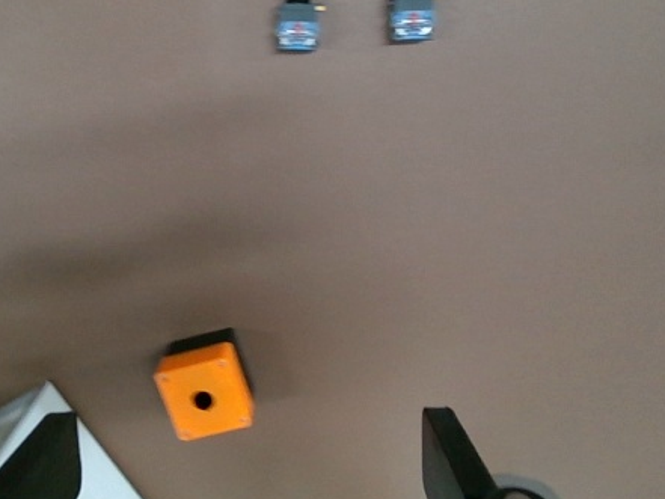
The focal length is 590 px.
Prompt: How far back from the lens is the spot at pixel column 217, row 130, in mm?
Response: approx. 542 millimetres

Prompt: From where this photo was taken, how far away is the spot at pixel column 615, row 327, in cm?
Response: approx. 63.0 centimetres

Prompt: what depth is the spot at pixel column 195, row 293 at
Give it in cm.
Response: approx. 59.8 centimetres

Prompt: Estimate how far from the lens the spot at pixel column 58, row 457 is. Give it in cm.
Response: approx. 13.4 centimetres

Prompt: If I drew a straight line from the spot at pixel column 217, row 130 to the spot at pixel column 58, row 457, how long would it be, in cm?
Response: approx. 44.0 centimetres

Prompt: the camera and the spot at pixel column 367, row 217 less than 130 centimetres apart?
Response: yes

